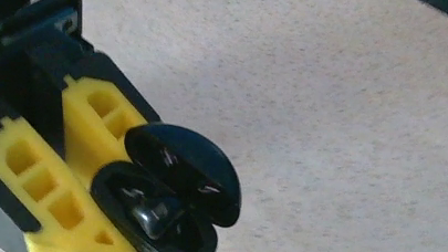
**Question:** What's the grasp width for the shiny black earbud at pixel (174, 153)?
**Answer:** Roughly 2.1 centimetres.

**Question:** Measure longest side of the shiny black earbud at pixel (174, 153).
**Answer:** Roughly 4.3 centimetres.

